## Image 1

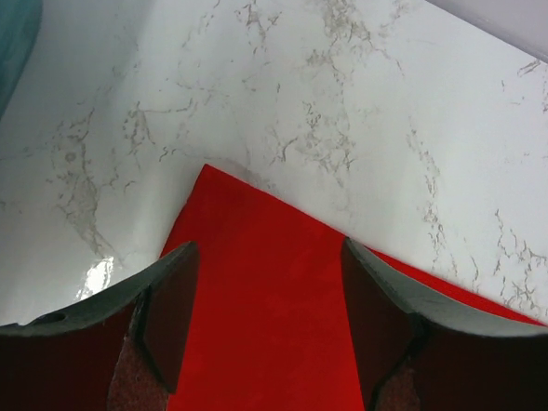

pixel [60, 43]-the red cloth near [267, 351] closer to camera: Pixel [60, 43]
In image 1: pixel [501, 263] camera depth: 23 cm
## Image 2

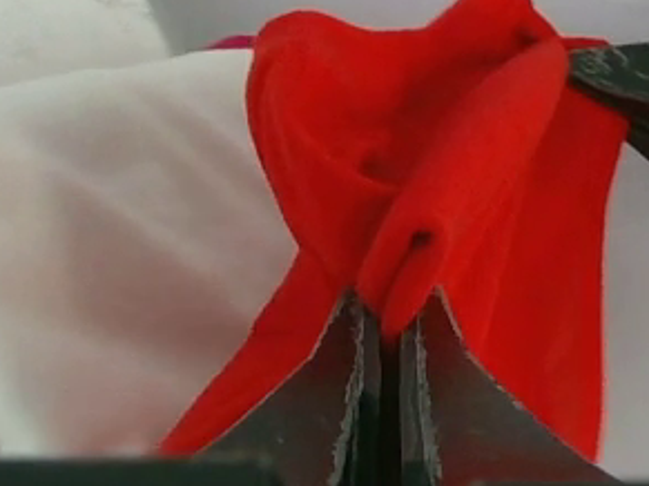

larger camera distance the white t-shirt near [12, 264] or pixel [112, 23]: Pixel [112, 23]
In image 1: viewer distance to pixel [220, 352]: 18 cm
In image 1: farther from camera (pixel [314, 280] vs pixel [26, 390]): Pixel [314, 280]
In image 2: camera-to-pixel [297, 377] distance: 10 cm
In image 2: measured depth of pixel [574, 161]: 32 cm
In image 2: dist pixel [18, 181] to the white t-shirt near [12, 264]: 2 cm
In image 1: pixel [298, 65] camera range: 19 cm
